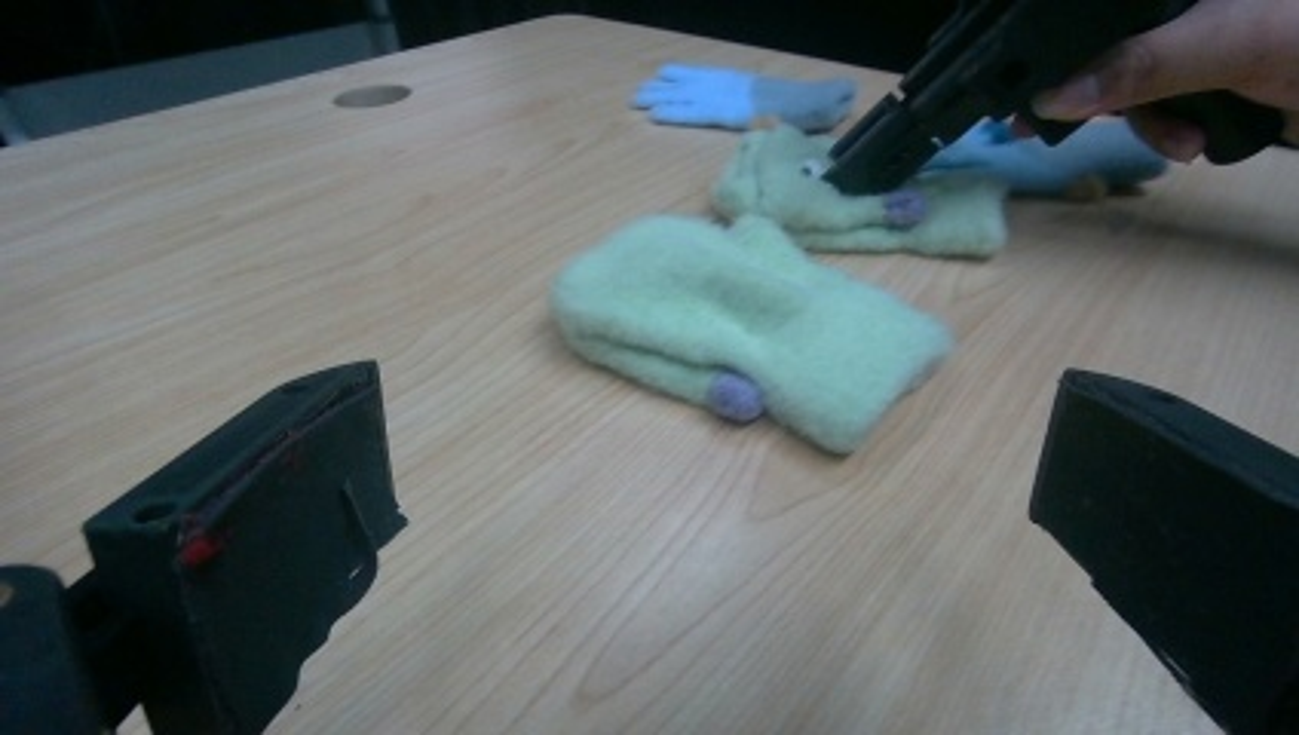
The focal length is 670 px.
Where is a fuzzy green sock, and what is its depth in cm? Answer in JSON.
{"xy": [696, 304], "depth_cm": 20.1}
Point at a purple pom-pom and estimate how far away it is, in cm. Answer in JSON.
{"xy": [733, 390], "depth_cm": 18.5}
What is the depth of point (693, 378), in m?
0.19
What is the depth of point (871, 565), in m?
0.15
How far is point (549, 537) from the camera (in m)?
0.16
